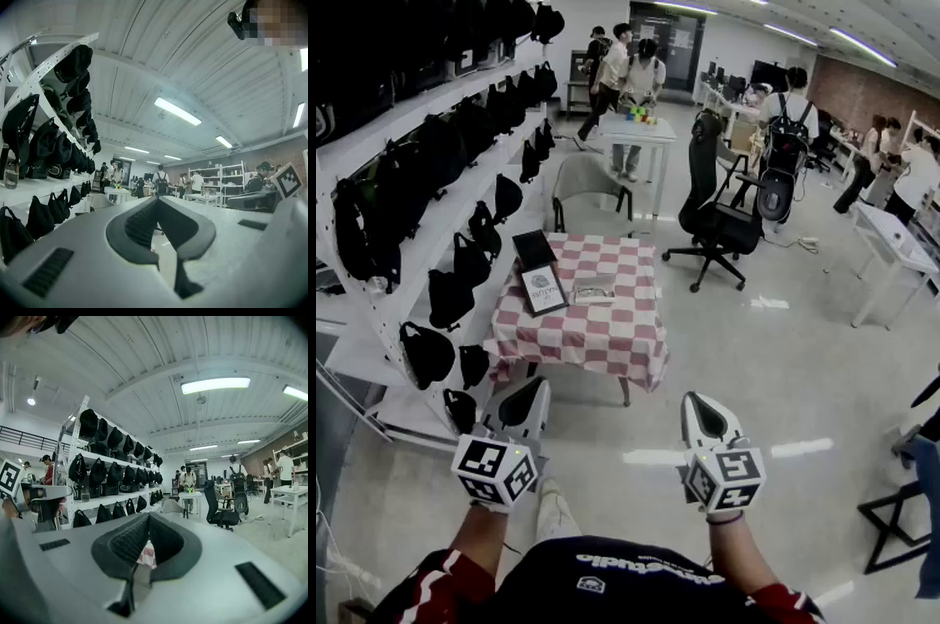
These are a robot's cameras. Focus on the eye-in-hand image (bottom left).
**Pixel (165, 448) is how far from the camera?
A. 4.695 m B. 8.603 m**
A.

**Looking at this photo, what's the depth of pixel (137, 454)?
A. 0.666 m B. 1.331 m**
B.

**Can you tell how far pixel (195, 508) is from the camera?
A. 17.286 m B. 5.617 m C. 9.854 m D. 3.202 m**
D.

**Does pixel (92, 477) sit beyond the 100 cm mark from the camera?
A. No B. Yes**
A.

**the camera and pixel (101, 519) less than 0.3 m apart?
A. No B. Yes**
A.

